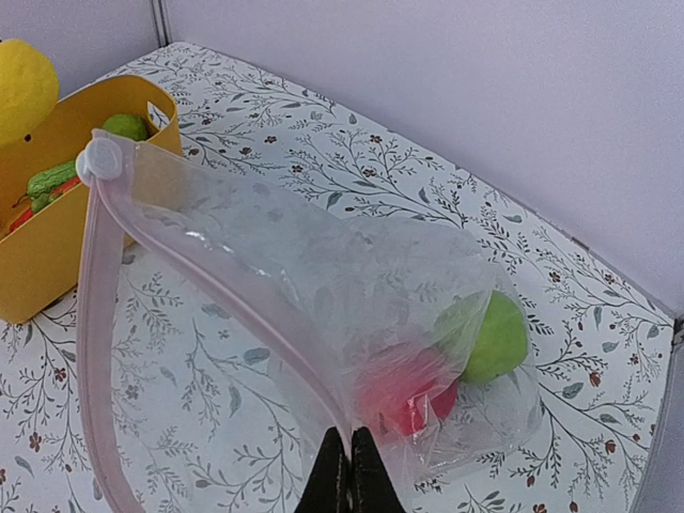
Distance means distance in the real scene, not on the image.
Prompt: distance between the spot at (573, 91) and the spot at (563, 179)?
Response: Looks like 4.6 inches.

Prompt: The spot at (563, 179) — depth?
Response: It's about 15.5 inches away.

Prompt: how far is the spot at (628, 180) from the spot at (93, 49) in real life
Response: roughly 39.8 inches

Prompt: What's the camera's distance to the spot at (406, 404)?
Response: 9.9 inches.

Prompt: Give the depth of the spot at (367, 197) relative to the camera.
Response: I'd estimate 16.6 inches.

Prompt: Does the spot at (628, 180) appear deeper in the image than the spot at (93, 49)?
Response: No.

